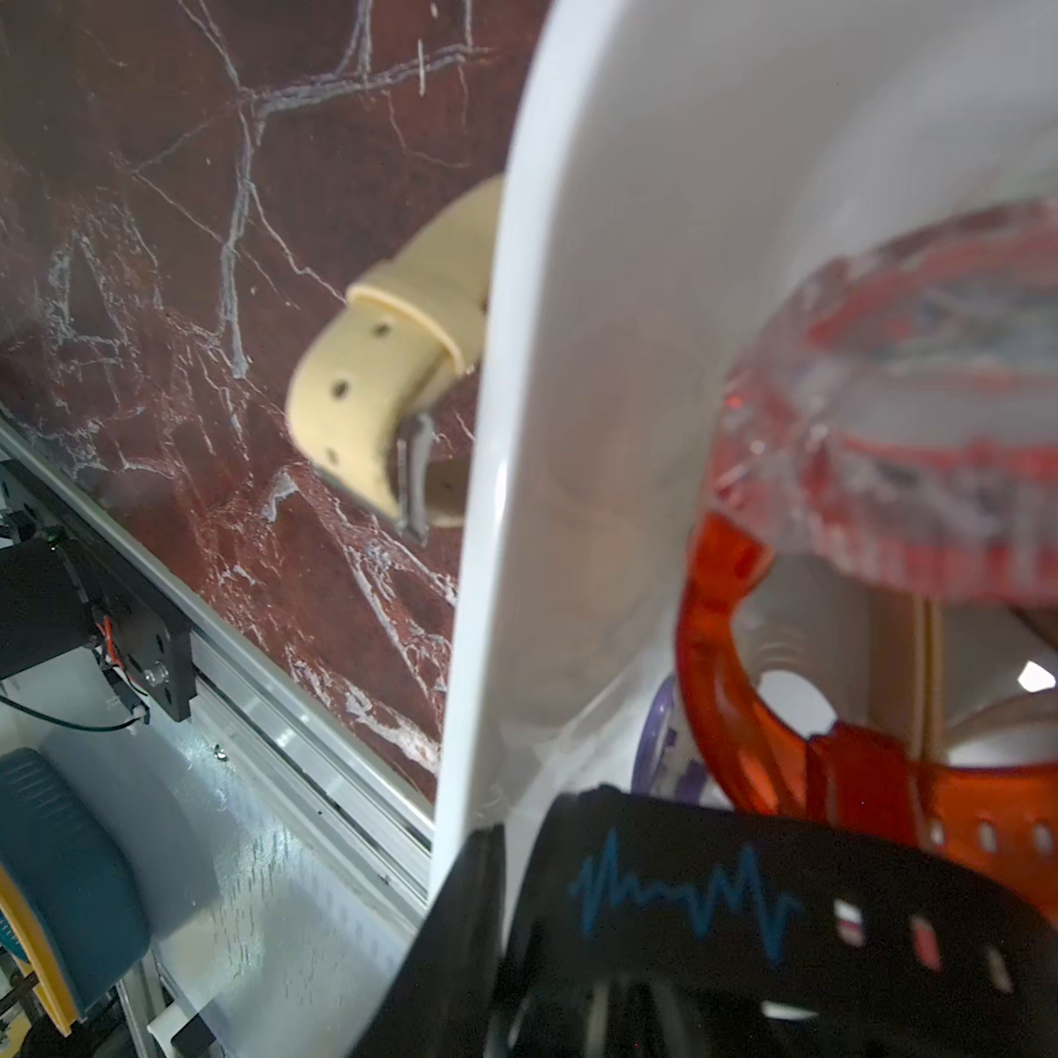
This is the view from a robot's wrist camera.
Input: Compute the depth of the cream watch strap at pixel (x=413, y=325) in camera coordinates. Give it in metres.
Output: 0.059 m
